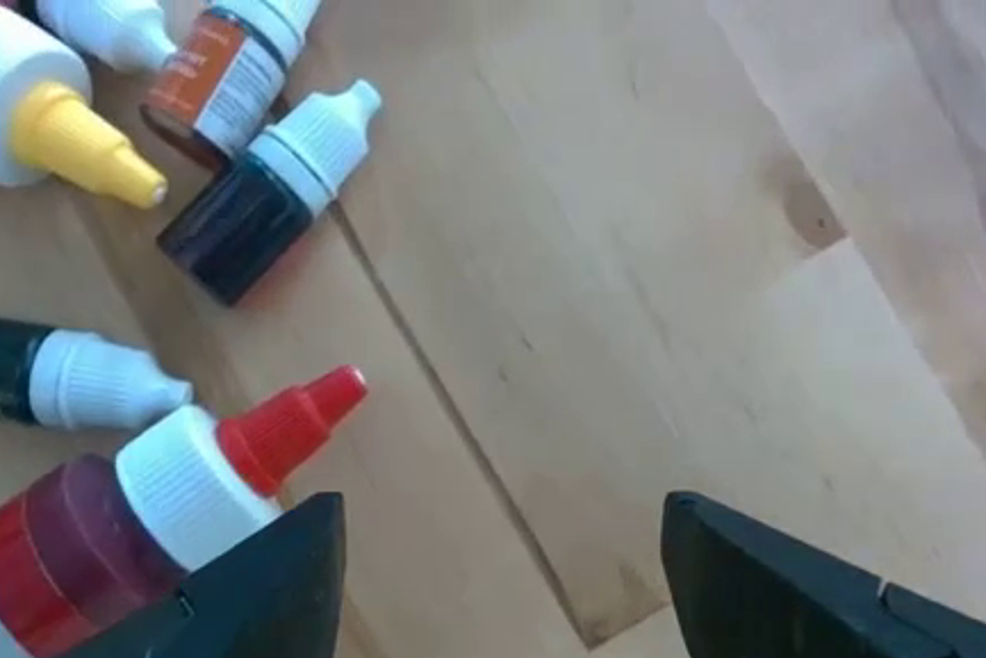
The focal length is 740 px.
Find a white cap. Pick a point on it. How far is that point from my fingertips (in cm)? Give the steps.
Where the fingertips would meet: at (523, 535), depth ≈ 10.9 cm
White cap: at (196, 508), depth ≈ 11.6 cm
Forward = object depth - fingertip depth = 11.6 - 10.9 = 0.7 cm
Right of the fingertips ≈ -5.0 cm
Down from the fingertips ≈ -0.3 cm
Total distance = sqrt(forward^2 + right^2 + down^2) = sqrt(0.7^2 + (-5.0)^2 + (-0.3)^2) = 5.1 cm
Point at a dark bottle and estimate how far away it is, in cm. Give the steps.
Position in the image: (228, 237)
Edges: (192, 272), (374, 90)
Size in the image = sqrt((374 - 192)^2 + (272 - 90)^2) = 257 px
Real size ≈ 4.8 cm
Distance from the camera = focal length * real size / size in the image = 740 * 4.8 / 257 = 13.8 cm
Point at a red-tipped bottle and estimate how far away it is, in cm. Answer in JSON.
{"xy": [117, 524], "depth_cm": 11.2}
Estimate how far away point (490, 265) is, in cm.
14.8
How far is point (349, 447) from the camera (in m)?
0.15
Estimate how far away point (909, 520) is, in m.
0.15
